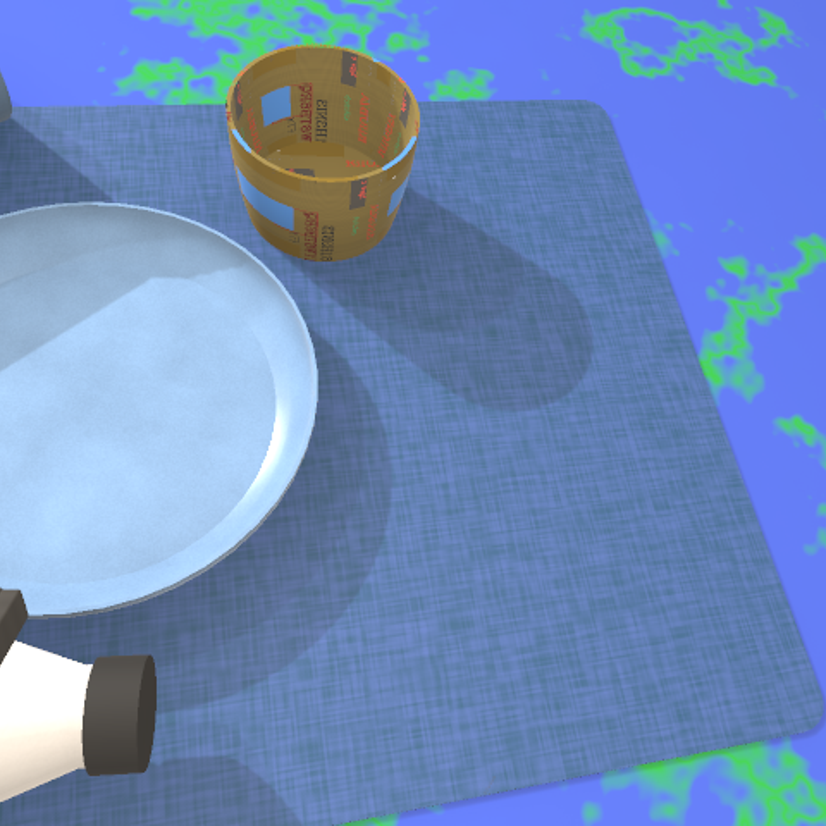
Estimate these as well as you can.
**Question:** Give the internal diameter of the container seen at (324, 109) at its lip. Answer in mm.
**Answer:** 66 millimetres

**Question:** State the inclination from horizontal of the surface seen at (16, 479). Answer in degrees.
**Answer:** 0 deg

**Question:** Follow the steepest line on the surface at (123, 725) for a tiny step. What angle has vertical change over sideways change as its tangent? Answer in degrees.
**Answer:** 21 deg

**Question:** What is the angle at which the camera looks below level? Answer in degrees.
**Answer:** 61 deg

